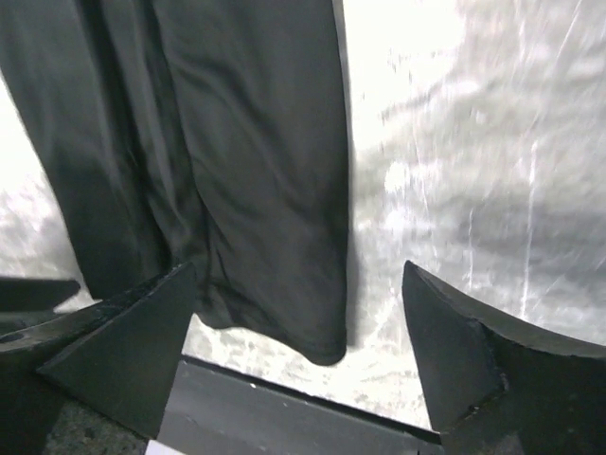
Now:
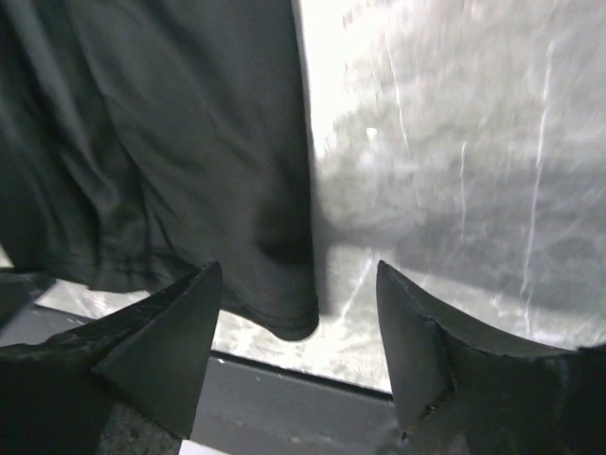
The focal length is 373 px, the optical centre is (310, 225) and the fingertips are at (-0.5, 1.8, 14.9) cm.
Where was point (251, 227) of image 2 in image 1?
[296, 265]
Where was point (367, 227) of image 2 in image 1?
[392, 271]
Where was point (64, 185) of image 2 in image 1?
[146, 222]
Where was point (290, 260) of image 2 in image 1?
[327, 294]
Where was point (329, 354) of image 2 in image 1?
[352, 383]
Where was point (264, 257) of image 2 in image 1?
[305, 290]
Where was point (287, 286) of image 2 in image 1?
[322, 316]
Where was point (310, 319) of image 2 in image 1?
[339, 347]
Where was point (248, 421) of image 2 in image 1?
[271, 447]
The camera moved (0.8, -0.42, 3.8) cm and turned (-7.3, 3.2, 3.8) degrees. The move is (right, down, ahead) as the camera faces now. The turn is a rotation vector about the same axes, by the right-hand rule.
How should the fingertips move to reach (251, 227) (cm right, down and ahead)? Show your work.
Match in image 1: (296, 265)
Lens distortion: small
With the camera's turn undone = (296, 265) rotated by (7.3, -3.2, -3.8) degrees = (276, 219)
Parallax in x = 276 - 251 = 25 px
Pixels from centre = 276 - 310 = -34 px
Depth = (focal length · move right - pixels from centre · move ahead) / parallax = (373 · 0.8 - (-34) · 3.8) / 25 = (298.4 - (-129.2)) / 25 = 427.6 / 25 = 17.1 cm
Right of the camera = (x - centre x) · depth / focal length = (251 - 310) · 17.1 / 373 = -2.7 cm
Down from the camera = (y - centre y) · depth / focal length = (227 - 225) · 17.1 / 373 = 0.1 cm
Offset = (right, down, depth) - fingertips = (-2.7, 0.1, 17.1) - (-0.5, 1.8, 14.9) = (-2.2, -1.7, 2.2) cm
Between the fingers? no
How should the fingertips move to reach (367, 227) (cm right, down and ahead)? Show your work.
Match in image 1: (392, 271)
Lens distortion: small
With the camera's turn undone = (392, 271) rotated by (7.3, -3.2, -3.8) degrees = (371, 218)
Parallax in y = 218 - 227 = -9 px, too small to triangulate
Depth by eye ≈ 15.3 cm
Right of the camera = (x - centre x) · depth / focal length = (367 - 310) · 15.3 / 373 = 2.3 cm
Down from the camera = (y - centre y) · depth / focal length = (227 - 225) · 15.3 / 373 = 0.1 cm
Offset = (right, down, depth) - fingertips = (2.3, 0.1, 15.3) - (-0.5, 1.8, 14.9) = (2.8, -1.7, 0.4) cm
Between the fingers? no
